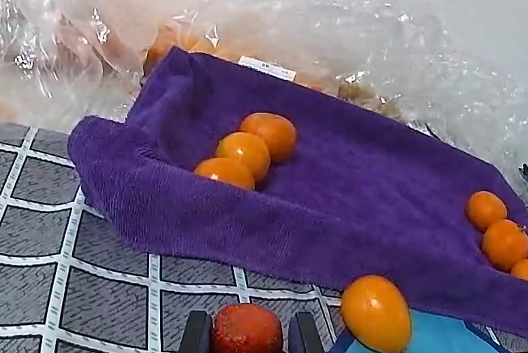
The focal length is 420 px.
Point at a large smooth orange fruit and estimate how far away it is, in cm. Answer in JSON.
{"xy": [276, 130], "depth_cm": 28.4}
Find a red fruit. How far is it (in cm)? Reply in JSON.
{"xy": [246, 333], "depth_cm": 10.8}
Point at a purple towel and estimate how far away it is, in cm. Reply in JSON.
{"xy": [367, 194], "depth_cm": 30.9}
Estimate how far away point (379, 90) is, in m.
0.425
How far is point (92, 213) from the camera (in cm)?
20.3
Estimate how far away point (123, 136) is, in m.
0.191
